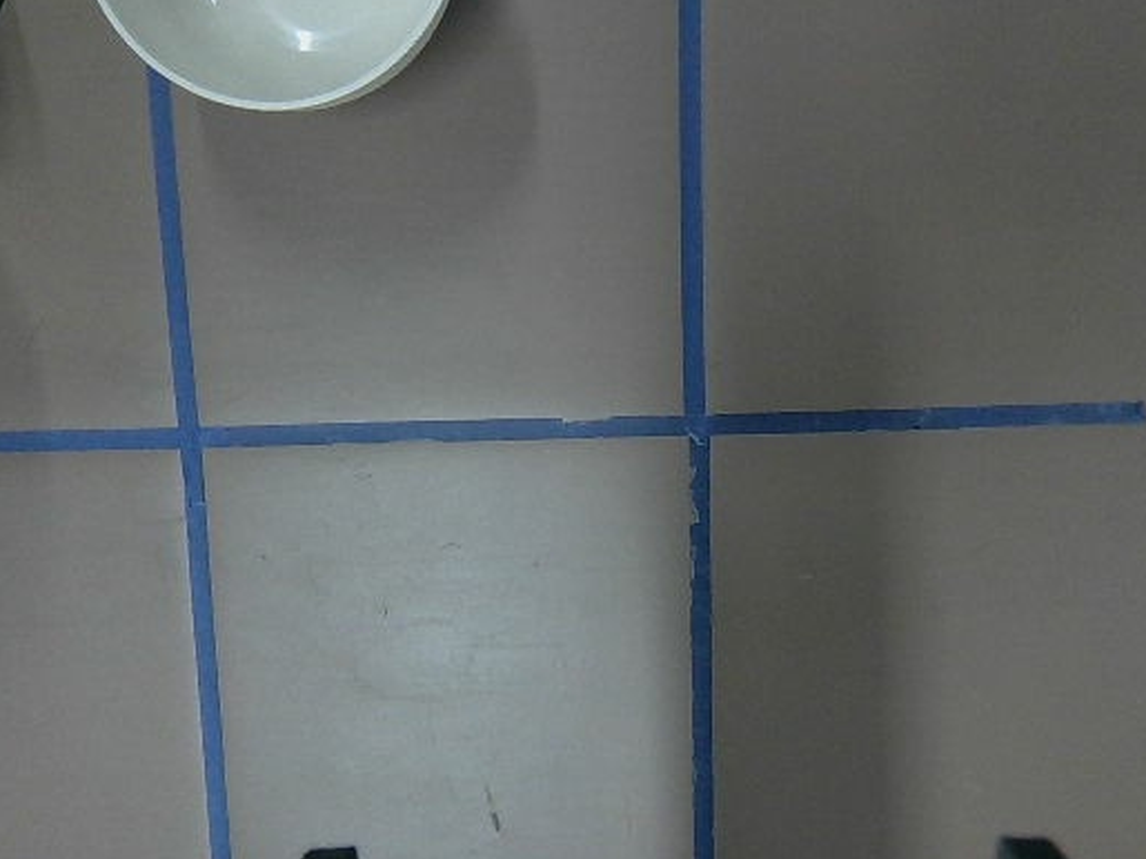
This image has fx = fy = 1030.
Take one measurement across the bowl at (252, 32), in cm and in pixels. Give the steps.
True span ≈ 12.0 cm
Edges: (119, 33), (430, 33)
Span in pixels = 430 - 119 = 311 px
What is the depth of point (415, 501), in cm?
49.0
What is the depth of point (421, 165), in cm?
46.9
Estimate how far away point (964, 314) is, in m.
0.470
